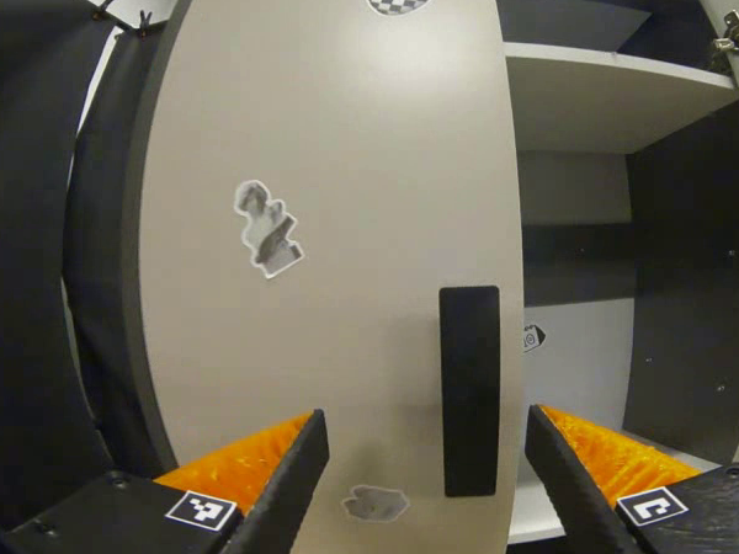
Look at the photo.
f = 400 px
(1) Is distance camera to the surface at (600, 179) smaller than 20 cm?
Solution: No
(2) Is distance camera to the surface at (686, 209) smaller than 60 cm?
Solution: Yes
(3) Is distance camera to the surface at (627, 239) smaller than 71 cm?
Solution: Yes
(4) Is distance camera to the surface at (242, 417) smaller than 10 cm?
Solution: No
(5) Is distance camera to the surface at (110, 236) smaller than 130 cm?
Solution: Yes
(6) Is distance camera to the surface at (533, 90) smaller than 48 cm?
Solution: Yes
(7) Please give distance of the surface at (597, 510) from the surface at (110, 236). In centimeters, please. Digits only.
Solution: 80.5
(8) how far between the surface at (533, 90) and the surface at (242, 417)
In centimeters, please. Digits only.
Solution: 35.6
